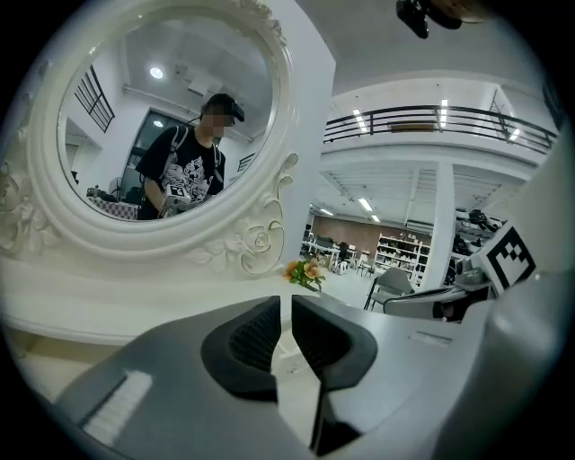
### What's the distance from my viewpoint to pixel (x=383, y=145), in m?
1.812

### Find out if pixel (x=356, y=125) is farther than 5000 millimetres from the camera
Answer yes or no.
No.

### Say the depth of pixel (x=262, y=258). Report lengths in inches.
12.5

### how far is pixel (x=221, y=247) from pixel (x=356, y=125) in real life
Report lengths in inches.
139.2

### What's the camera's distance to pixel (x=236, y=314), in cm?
7.0

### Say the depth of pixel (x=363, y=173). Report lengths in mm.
2656

